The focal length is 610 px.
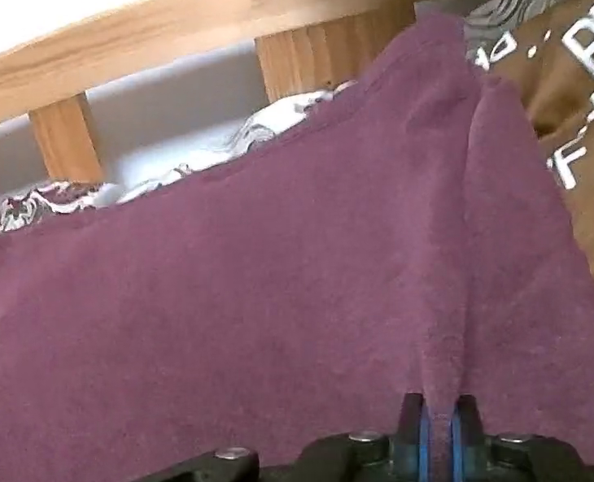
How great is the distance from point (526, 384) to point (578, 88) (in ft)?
0.497

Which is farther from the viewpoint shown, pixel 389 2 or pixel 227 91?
pixel 227 91

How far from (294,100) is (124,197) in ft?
0.484

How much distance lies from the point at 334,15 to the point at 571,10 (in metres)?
0.217

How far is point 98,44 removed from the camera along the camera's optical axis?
1.437ft

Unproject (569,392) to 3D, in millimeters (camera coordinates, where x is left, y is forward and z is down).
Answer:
(-71, 146, 41)

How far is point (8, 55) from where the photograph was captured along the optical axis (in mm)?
438

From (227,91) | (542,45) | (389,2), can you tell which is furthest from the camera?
(227,91)

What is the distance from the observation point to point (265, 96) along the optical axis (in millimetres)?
478

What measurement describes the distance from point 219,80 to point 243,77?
2.0cm

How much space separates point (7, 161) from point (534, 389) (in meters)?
0.480

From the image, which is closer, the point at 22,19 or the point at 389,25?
the point at 389,25

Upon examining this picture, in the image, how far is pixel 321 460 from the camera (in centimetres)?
9.0

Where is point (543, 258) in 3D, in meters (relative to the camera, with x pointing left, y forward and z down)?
(-0.073, 0.172, 0.005)

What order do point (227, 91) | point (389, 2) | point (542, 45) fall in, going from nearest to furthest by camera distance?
point (542, 45) → point (389, 2) → point (227, 91)

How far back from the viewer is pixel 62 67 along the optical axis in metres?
0.445

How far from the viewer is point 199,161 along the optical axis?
0.441m

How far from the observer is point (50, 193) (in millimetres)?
465

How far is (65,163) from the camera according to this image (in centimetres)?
47.7

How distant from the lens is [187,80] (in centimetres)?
47.1

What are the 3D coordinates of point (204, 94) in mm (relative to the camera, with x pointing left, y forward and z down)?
(77, 478, -116)

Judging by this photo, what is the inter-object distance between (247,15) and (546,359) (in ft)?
1.171
